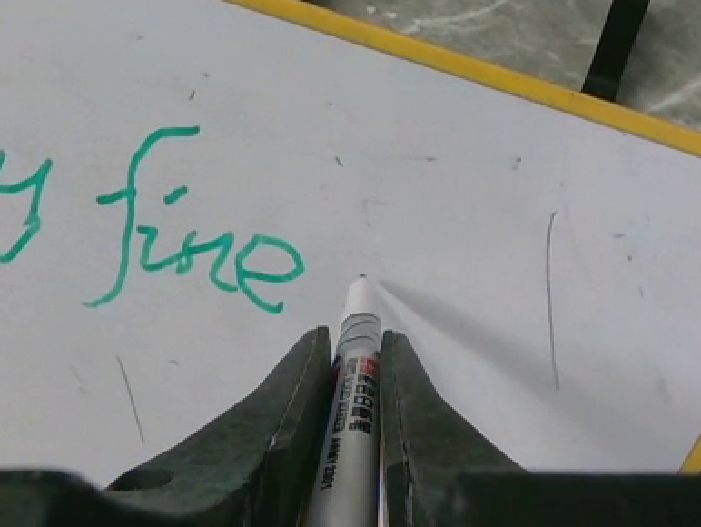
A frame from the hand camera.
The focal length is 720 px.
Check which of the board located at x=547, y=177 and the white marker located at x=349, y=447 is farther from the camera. board
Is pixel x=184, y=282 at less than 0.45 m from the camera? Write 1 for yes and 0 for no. 1
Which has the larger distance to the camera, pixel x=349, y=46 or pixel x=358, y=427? pixel x=349, y=46
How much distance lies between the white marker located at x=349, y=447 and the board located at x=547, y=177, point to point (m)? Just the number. 0.115
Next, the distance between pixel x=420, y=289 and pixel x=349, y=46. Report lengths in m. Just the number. 0.072
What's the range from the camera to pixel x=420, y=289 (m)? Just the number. 0.212
